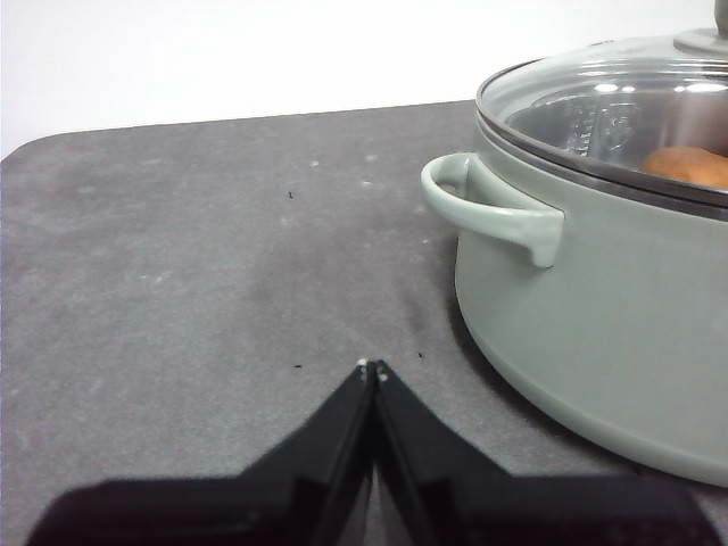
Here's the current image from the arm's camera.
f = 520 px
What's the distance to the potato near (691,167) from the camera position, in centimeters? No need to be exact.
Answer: 26 cm
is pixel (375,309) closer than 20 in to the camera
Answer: yes
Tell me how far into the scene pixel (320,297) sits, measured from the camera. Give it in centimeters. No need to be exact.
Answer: 37 cm
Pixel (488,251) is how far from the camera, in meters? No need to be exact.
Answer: 0.24 m
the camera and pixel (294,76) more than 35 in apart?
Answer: no
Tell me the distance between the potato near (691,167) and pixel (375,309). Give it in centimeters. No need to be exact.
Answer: 20 cm
